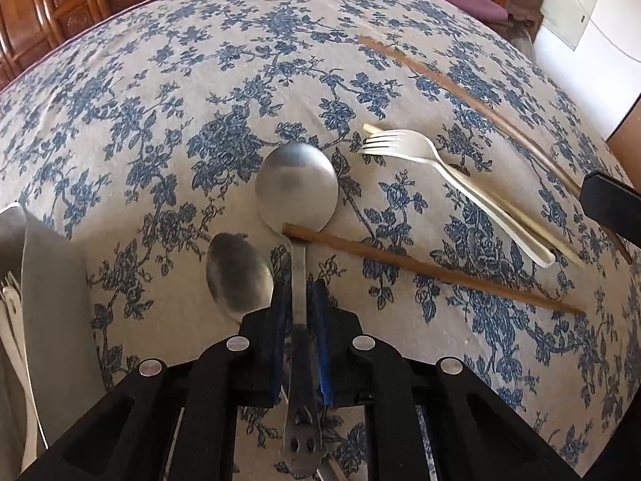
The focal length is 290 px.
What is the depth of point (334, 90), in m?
0.20
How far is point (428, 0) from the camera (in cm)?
33.1
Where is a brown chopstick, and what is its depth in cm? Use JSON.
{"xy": [433, 270], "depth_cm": 13.2}
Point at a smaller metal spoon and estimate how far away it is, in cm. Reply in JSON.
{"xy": [236, 273], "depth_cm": 13.1}
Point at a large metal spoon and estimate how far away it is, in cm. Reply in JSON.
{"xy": [296, 186], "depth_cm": 14.6}
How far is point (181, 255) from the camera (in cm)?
14.0
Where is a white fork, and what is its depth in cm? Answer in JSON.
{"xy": [452, 181], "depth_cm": 14.3}
